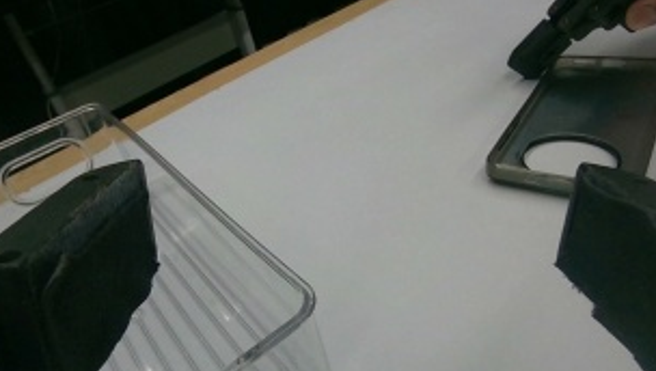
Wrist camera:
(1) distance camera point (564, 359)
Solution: ~7.4 inches
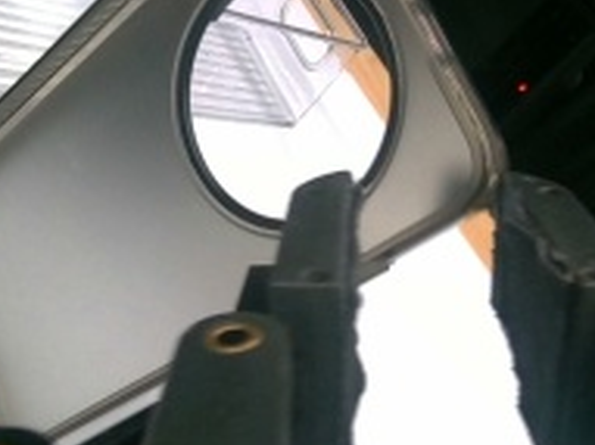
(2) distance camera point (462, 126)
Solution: ~4.1 inches
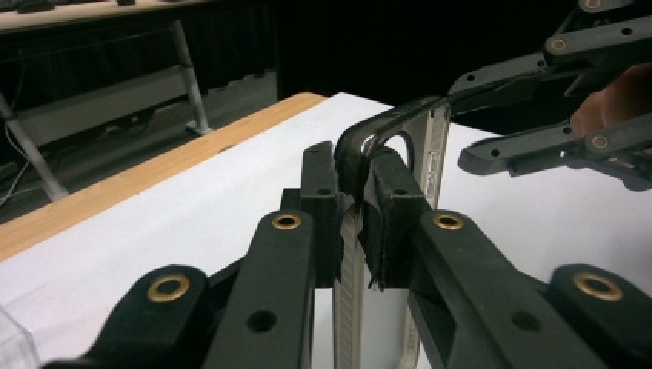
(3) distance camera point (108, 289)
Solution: ~11.3 inches
